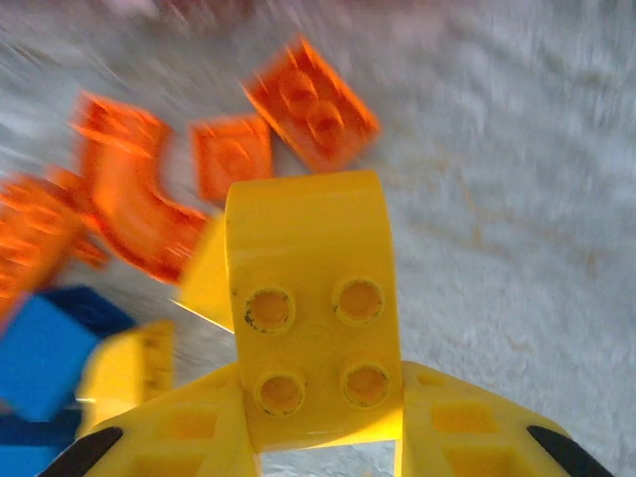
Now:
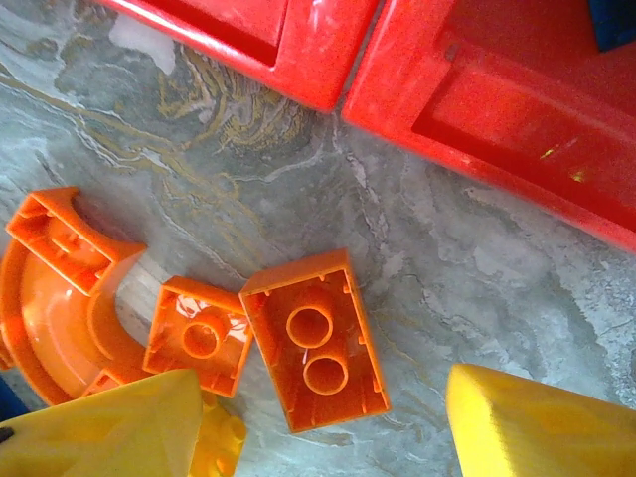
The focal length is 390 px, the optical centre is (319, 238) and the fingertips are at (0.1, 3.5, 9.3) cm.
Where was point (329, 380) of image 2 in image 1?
[333, 133]
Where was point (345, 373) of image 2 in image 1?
[341, 123]
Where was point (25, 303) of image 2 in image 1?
[104, 198]
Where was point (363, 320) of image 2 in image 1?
[333, 75]
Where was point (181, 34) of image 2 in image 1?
out of view
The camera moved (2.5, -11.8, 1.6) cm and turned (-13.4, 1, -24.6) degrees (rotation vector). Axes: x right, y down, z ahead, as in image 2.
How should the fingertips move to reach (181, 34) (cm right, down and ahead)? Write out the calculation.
In image 1: out of view, so can't triangulate
Estimated depth ≈ 8.3 cm
Right of the camera = (x − centre x) × depth ÷ focal length = (181 − 319) × 8.3 ÷ 390 = -2.9 cm
Down from the camera = (y − centre y) × depth ÷ focal length = (34 − 238) × 8.3 ÷ 390 = -4.3 cm
From the fingertips = (right, down, depth) − fingertips = (-2.9, -4.3, 8.3) − (0.1, 3.5, 9.3) = (-3.0, -7.8, -1.0) cm
If I closed now, would that point be between the fingertips? no
